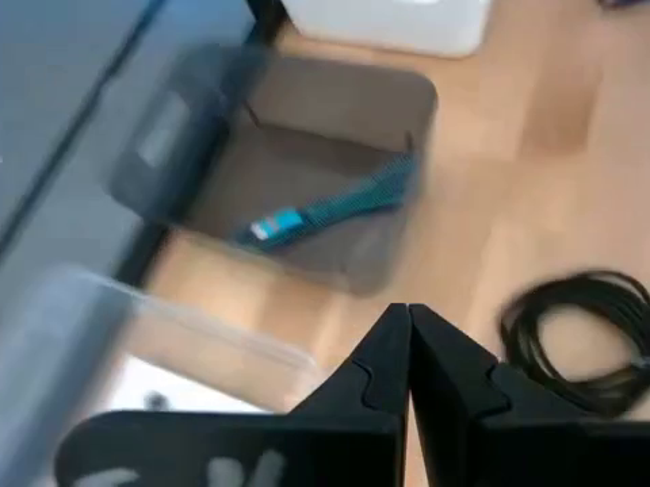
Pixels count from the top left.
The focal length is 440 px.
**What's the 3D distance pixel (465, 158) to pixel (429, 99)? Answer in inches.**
3.0

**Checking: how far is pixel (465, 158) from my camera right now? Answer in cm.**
33.1

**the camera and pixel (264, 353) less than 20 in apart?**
yes

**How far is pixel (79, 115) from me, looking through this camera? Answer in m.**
1.455

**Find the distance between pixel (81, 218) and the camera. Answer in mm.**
1261

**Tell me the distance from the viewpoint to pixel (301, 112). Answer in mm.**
363

